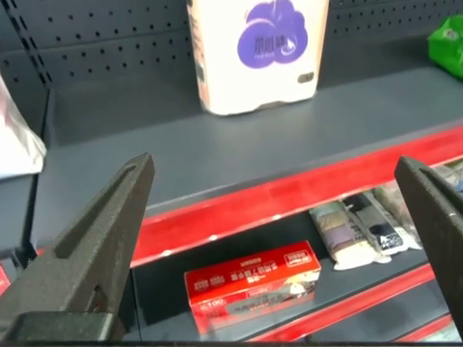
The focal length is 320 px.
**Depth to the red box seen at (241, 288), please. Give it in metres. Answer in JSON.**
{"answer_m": 0.558}

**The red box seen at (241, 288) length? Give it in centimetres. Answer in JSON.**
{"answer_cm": 24.0}

